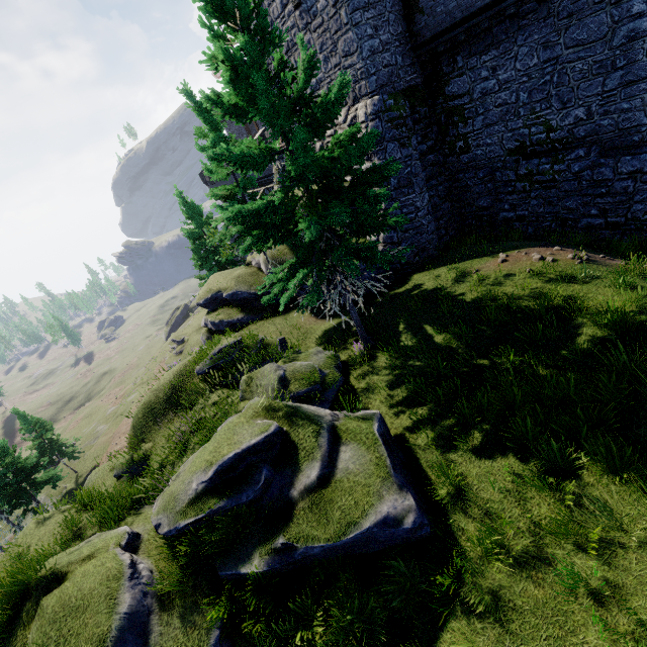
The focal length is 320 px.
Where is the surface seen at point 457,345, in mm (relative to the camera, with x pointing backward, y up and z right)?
(-10547, -709, 4367)

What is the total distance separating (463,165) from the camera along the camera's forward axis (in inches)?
680

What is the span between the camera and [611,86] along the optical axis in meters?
11.8

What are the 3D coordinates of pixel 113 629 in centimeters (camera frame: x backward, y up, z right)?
(-592, -560, -384)

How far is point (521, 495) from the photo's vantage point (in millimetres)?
6410

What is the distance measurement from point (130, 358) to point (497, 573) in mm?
88713

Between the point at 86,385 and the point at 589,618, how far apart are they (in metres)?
97.7

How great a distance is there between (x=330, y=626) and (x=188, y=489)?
4125mm

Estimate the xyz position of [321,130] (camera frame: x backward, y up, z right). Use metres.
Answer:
(-8.81, 5.25, -0.04)

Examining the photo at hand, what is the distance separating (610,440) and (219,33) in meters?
11.9

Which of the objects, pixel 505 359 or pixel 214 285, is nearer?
pixel 505 359

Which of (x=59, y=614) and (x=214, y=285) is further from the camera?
(x=214, y=285)

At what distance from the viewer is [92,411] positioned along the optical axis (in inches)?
2469

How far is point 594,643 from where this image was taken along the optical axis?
460cm

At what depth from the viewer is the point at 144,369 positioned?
220 ft

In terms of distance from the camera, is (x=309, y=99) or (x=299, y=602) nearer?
(x=299, y=602)

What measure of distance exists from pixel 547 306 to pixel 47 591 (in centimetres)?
1454

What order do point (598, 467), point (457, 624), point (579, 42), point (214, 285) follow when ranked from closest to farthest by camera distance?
point (457, 624) → point (598, 467) → point (579, 42) → point (214, 285)

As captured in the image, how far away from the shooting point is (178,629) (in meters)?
6.35

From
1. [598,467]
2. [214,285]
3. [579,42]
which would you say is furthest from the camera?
[214,285]

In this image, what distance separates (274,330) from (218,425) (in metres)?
8.52

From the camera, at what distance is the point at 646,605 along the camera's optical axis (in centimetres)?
449

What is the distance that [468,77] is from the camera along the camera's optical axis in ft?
48.6
